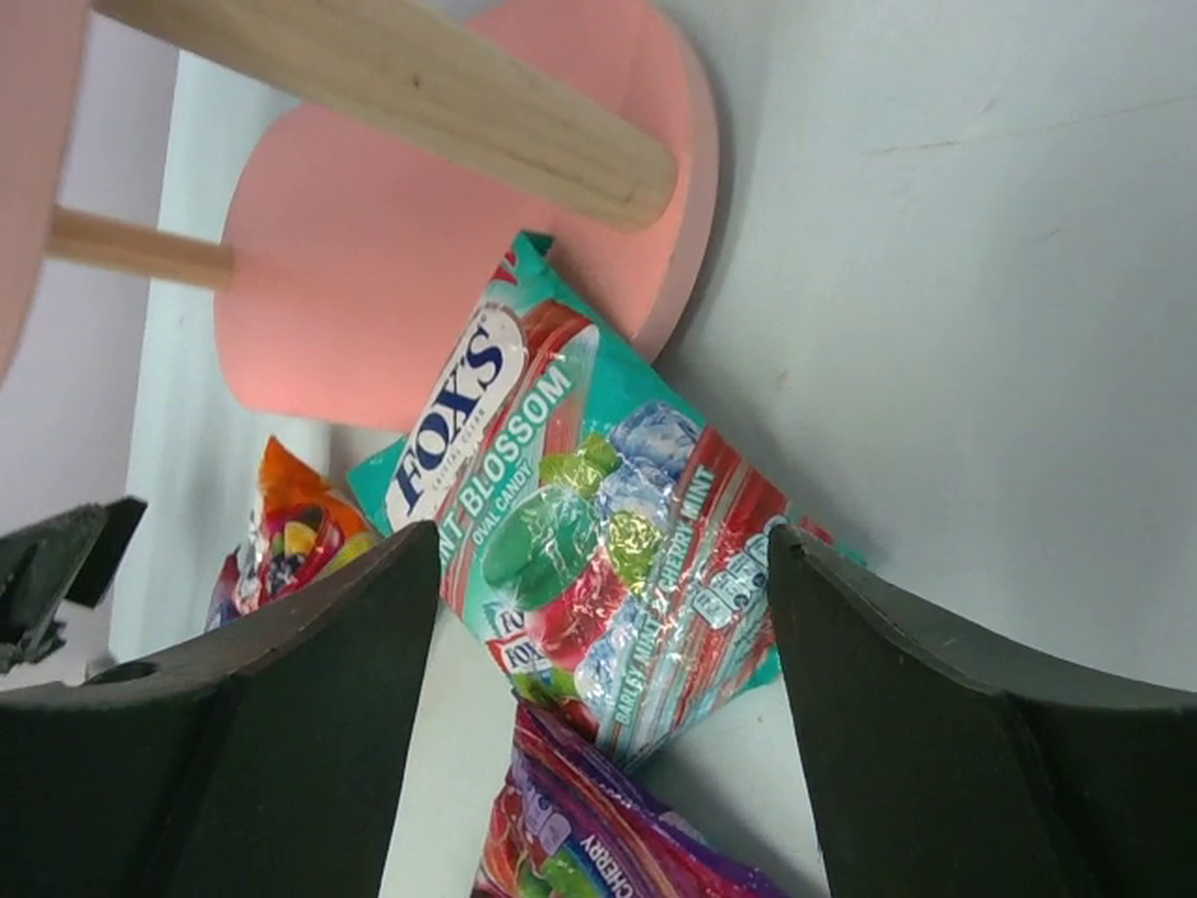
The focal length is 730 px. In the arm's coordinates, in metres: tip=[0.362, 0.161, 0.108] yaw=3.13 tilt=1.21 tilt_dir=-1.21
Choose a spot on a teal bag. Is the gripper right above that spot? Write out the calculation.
Teal bag: pixel (580, 524)
Going straight down, the gripper lands at: (812, 548)
Error right in the image ≈ -0.056 m
Error up in the image ≈ 0.008 m
Image right, in the arm's axes = (cos(yaw), sin(yaw)) = (cos(3.13), sin(3.13)) = (-1.000, 0.012)
Image up, in the arm's axes = (-sin(yaw), cos(yaw)) = (-0.012, -1.000)
Move = error right * image right + error up * image up = -0.056 * (-1.000, 0.012) + 0.008 * (-0.012, -1.000) = (0.056, -0.009) m
Goal = tip + move = (0.362, 0.161) + (0.056, -0.009) = (0.418, 0.152) m
Length of the move = sqrt(0.056^2 + (-0.009)^2) = 0.057 m
Lined up (within 0.02 m)? 0.057 >= 0.02, so no
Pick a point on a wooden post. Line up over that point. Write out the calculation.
Wooden post: pixel (412, 85)
Going straight down, the gripper lands at: (812, 548)
Error right in the image ≈ -0.024 m
Error up in the image ≈ 0.098 m
Image right, in the arm's axes = (cos(yaw), sin(yaw)) = (cos(3.13), sin(3.13)) = (-1.000, 0.012)
Image up, in the arm's axes = (-sin(yaw), cos(yaw)) = (-0.012, -1.000)
Move = error right * image right + error up * image up = -0.024 * (-1.000, 0.012) + 0.098 * (-0.012, -1.000) = (0.023, -0.098) m
Goal = tip + move = (0.362, 0.161) + (0.023, -0.098) = (0.385, 0.063) m
Length of the move = sqrt(0.023^2 + (-0.098)^2) = 0.101 m
Lined up already (within 0.02 m)? 0.101 >= 0.02, so no
